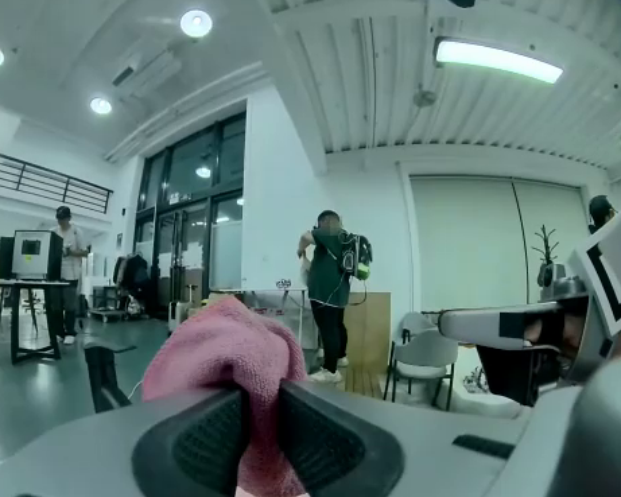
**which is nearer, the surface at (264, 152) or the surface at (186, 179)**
the surface at (264, 152)

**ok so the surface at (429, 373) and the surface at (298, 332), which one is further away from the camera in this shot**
the surface at (298, 332)

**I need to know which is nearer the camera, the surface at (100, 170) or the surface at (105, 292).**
the surface at (105, 292)

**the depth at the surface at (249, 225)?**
approximately 293 cm

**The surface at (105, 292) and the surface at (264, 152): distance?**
approximately 412 cm

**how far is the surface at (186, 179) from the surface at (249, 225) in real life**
approximately 207 cm

